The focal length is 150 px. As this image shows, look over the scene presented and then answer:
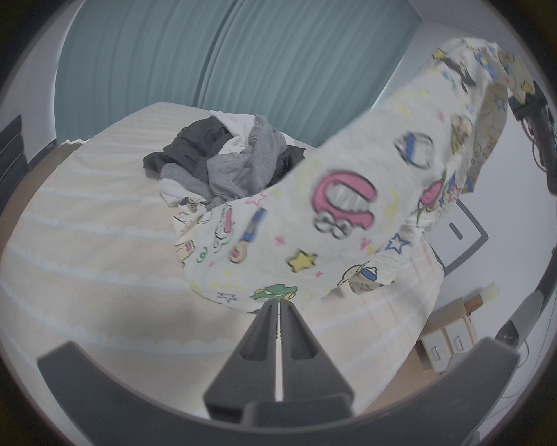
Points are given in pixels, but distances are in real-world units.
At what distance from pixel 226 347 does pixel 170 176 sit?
0.263m

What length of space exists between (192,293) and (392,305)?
1.395 feet

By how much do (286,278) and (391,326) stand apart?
326 millimetres

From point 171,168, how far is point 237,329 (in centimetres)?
26.8

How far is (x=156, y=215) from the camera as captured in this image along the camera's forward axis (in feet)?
0.682

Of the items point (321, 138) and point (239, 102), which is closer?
point (239, 102)

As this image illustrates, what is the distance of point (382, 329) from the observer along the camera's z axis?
22.8 cm

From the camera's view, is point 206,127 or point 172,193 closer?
point 172,193

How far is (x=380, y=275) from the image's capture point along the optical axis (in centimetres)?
14.5

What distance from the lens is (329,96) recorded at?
46.56 inches

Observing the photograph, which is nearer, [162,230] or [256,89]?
[162,230]

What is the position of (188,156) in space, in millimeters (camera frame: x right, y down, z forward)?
(-166, -123, 239)

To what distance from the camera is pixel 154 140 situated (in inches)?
13.73

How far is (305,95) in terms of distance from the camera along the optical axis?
3.713ft

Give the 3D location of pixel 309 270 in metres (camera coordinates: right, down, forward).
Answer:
(0.027, 0.040, 0.122)

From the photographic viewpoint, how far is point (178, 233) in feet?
0.648

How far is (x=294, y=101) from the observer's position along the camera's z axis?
1.155 meters

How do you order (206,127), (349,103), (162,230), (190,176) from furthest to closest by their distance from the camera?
1. (349,103)
2. (206,127)
3. (190,176)
4. (162,230)

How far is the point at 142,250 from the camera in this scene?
6.40 inches

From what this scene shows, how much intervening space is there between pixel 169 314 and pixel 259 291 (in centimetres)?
11.2

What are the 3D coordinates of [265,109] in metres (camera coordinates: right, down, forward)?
(-0.110, -1.016, 1.153)

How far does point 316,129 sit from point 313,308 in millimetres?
1735

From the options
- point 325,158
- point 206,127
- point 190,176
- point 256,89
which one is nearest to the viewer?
point 325,158
